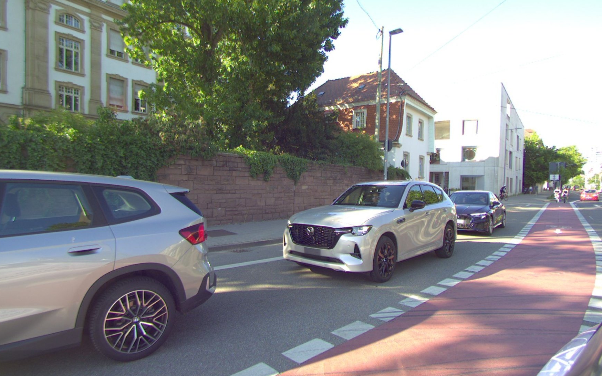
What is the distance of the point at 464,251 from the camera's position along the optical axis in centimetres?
827

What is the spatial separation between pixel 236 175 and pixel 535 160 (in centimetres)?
7186

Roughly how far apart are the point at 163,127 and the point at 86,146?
2.41 m

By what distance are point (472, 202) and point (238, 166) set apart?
8109 millimetres

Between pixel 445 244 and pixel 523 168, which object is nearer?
pixel 445 244

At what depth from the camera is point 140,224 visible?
305 cm

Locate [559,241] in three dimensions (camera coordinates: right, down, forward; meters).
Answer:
(7.15, 1.44, 9.75)

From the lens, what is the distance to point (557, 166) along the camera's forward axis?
62590mm

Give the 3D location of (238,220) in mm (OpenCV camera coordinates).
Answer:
(-2259, 1133, 12145)

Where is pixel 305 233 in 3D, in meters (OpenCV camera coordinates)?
(0.07, 0.76, 5.88)

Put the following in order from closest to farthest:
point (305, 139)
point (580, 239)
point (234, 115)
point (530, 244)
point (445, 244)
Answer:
point (445, 244) → point (530, 244) → point (580, 239) → point (234, 115) → point (305, 139)

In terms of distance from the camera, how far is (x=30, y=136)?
7954 millimetres

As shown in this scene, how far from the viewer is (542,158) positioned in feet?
216

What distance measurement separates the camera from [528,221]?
15.1 metres

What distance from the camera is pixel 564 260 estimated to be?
24.2 ft

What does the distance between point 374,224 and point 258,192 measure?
8.05 metres

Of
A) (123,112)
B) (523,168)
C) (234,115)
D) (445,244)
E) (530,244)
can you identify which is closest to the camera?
(445,244)

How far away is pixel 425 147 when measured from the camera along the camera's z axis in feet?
103

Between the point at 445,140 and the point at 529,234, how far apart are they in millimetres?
37221

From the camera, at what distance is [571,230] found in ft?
39.4

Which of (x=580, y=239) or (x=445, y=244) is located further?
(x=580, y=239)

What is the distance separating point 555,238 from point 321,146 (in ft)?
36.1

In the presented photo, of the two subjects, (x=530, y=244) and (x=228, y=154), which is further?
(x=228, y=154)
